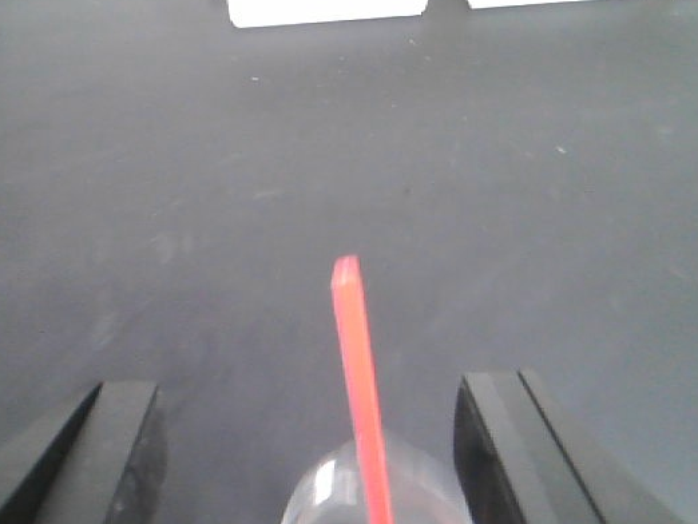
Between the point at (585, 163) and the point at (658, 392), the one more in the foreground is the point at (658, 392).
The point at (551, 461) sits 3.6 in from the camera.
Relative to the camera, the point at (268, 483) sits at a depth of 10.2 in.
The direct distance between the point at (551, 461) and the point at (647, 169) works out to 13.0 in.
